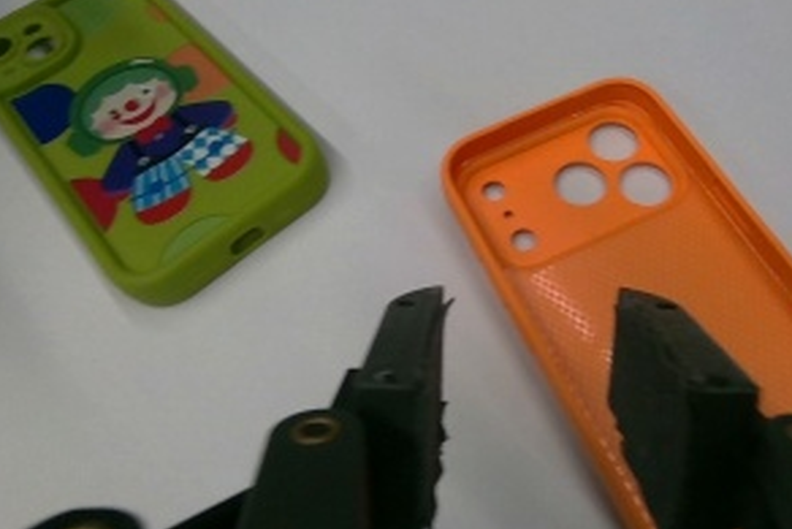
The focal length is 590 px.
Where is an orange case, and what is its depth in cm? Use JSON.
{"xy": [598, 204], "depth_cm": 18.2}
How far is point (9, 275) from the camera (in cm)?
19.2
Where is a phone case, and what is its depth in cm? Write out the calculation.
Pixel: (177, 164)
Edges: (48, 189), (230, 57)
Size in the image = √((230 - 48)² + (189 - 57)²) = 225 px
True size ≈ 7.4 cm
Distance from the camera = focal length · true size / size in the image = 590 · 7.4 / 225 = 19.4 cm
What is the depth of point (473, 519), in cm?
14.6
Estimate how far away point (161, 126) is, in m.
0.199
